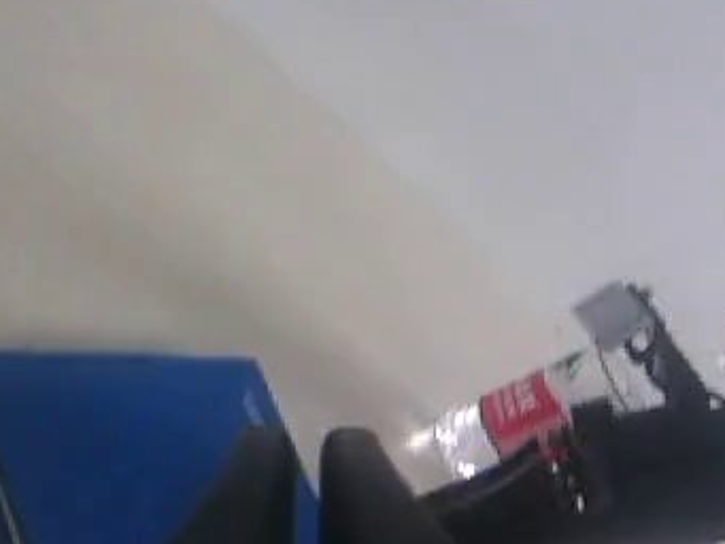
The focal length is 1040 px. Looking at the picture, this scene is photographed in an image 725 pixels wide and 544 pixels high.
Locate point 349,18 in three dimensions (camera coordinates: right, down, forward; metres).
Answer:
(-0.009, -0.182, 0.749)

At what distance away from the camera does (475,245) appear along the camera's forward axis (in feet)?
3.18

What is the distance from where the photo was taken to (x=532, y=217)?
94.2cm

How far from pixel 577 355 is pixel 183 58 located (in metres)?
0.31

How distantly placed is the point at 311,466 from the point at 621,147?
478mm

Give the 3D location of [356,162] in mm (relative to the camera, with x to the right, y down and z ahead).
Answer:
(-5, -90, 861)

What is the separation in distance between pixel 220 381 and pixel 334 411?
0.377 feet

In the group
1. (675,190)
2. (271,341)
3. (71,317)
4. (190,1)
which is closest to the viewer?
(71,317)

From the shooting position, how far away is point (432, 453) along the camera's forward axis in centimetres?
67.1

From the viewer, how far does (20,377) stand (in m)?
0.37

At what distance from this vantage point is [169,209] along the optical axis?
1.802ft

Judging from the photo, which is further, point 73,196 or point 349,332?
point 349,332

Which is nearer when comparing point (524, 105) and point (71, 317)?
point (71, 317)

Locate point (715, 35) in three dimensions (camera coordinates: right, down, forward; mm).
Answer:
(271, -183, 818)

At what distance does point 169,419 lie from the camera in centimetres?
43.7

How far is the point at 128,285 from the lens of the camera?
47.7 cm

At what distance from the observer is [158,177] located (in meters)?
0.56

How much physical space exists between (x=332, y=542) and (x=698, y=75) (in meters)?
0.81

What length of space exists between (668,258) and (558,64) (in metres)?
0.27

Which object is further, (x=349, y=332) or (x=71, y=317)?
(x=349, y=332)

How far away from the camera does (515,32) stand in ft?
2.58

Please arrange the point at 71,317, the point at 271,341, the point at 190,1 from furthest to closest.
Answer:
the point at 190,1, the point at 271,341, the point at 71,317

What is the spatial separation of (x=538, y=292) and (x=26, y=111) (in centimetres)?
64.5
